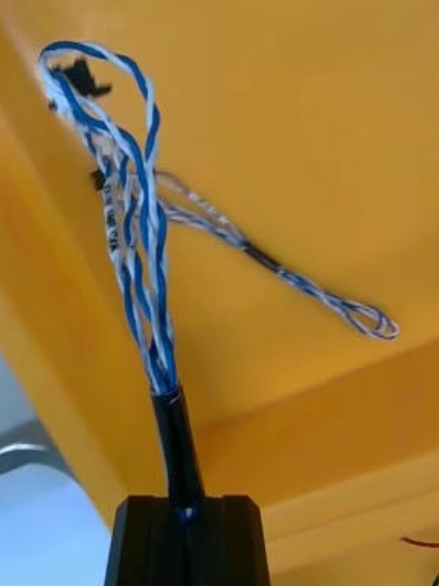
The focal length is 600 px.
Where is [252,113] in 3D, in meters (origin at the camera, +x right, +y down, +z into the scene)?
(0.014, -0.076, 0.251)

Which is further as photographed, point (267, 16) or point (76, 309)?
point (76, 309)

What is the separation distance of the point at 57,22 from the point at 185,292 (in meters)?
0.134

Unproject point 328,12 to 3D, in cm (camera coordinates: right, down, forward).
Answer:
(4.4, -11.2, 23.3)

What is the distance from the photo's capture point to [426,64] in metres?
0.237

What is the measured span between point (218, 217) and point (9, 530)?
220 mm

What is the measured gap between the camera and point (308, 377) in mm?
296

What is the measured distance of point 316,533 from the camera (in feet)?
0.816

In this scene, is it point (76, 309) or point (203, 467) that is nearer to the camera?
point (76, 309)

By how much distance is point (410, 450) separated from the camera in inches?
9.33

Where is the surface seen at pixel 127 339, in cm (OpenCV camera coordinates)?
(-4.5, 2.2, 29.8)

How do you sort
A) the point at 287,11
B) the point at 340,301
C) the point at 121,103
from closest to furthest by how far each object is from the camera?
1. the point at 287,11
2. the point at 121,103
3. the point at 340,301

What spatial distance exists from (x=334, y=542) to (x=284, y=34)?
0.668ft

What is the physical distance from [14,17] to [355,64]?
5.78 inches

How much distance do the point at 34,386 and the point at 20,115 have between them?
0.392ft

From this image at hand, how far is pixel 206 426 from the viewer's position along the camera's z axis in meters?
0.312

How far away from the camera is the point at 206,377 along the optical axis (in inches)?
11.89

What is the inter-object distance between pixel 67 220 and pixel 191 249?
5.9cm

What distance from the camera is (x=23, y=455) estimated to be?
0.327 metres

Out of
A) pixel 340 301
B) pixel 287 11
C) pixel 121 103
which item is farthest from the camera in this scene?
pixel 340 301

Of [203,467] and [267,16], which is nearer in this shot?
[267,16]

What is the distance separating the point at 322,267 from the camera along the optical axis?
27.4 centimetres

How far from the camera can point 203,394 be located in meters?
0.306
